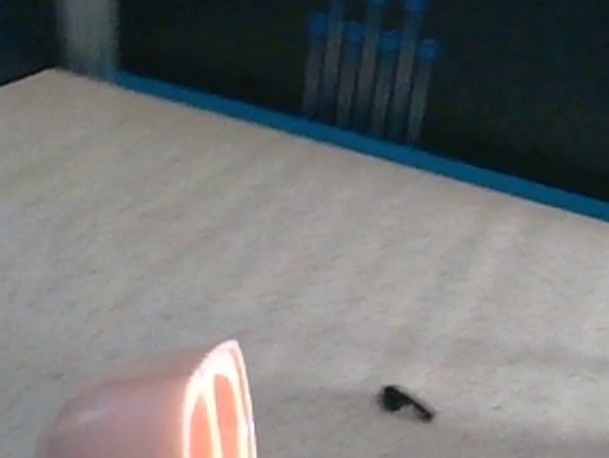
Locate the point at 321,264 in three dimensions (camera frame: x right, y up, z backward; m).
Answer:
(0.013, -0.026, -0.585)

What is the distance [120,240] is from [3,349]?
13.8 cm

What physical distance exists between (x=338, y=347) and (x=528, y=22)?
0.371 meters

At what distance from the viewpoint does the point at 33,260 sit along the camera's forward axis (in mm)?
559

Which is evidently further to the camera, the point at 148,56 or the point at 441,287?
the point at 148,56

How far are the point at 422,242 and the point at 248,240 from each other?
0.130 m

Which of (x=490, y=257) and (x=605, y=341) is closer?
(x=605, y=341)

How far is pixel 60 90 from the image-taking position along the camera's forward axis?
0.834 metres

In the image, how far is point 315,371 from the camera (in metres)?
0.478

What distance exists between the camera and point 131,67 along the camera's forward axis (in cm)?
91.8

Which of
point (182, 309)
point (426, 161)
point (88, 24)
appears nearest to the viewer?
point (182, 309)

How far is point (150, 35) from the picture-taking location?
35.08 inches

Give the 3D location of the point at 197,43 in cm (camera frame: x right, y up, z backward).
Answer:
(-10.7, 18.6, -87.0)

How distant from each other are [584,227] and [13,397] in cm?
45.8

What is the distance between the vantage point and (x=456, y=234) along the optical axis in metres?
0.643

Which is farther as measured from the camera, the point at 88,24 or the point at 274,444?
the point at 88,24

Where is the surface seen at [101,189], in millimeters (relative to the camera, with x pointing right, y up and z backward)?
(-156, 29, -658)

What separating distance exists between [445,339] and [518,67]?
0.319 m

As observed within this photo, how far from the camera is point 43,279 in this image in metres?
0.539

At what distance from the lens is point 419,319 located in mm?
535

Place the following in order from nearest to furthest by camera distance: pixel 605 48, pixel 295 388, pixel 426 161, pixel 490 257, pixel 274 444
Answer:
1. pixel 274 444
2. pixel 295 388
3. pixel 490 257
4. pixel 605 48
5. pixel 426 161

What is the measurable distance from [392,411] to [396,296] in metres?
0.119

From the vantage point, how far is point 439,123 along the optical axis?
31.03 inches
